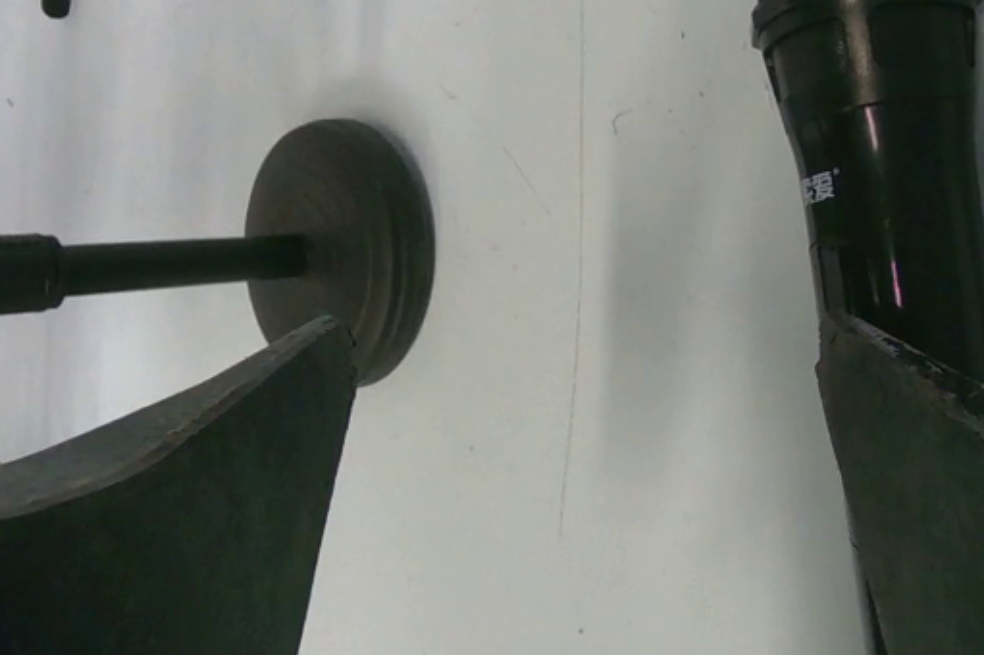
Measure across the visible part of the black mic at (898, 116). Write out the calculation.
Actual size ≈ 3.9 cm
Edge pixels: (782, 123), (975, 113)
Apparent size = √((975 − 782)² + (123 − 113)²) = 193 px
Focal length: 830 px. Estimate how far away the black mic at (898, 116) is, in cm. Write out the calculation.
Depth = focal length × actual size ÷ apparent size = 830 × 3.9 ÷ 193 = 16.8 cm
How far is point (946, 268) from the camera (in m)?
0.165
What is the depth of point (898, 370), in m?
0.112
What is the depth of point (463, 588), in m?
0.297
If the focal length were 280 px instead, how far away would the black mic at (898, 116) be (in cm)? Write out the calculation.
Depth = focal length × actual size ÷ apparent size = 280 × 3.9 ÷ 193 = 5.7 cm
